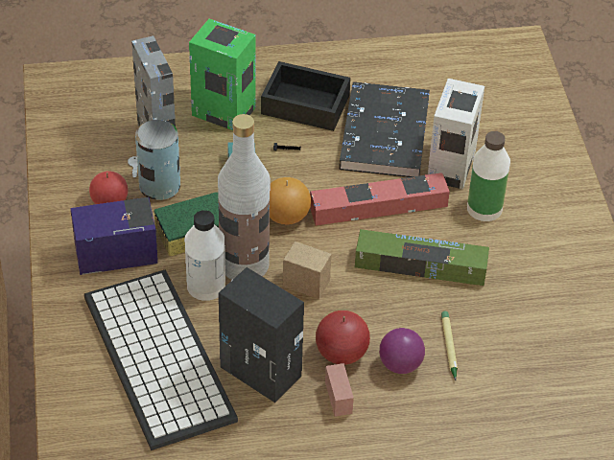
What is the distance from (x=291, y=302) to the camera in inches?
87.08

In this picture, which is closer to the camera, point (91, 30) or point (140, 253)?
point (140, 253)

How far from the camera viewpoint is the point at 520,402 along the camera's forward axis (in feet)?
7.594

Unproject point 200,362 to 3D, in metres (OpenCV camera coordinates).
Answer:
(-0.153, 0.192, 2.328)

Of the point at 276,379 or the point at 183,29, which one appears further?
the point at 183,29

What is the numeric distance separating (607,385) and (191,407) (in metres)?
0.604

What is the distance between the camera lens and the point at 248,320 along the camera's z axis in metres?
2.212

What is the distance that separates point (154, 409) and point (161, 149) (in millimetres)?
433

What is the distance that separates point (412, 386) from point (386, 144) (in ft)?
1.578

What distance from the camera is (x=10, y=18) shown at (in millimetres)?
3813

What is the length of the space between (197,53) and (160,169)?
0.213 meters

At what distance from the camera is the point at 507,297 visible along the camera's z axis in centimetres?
244.8

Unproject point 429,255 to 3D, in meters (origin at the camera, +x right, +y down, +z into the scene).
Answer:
(0.186, 0.039, 2.450)

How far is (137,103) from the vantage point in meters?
2.636

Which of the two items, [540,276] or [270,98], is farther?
[270,98]

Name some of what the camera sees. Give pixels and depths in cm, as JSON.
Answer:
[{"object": "keyboard", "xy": [159, 359], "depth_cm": 233.0}, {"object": "marker", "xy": [449, 343], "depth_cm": 237.1}]

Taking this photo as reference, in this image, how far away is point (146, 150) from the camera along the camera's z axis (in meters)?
2.488

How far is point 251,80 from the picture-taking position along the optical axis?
2658mm
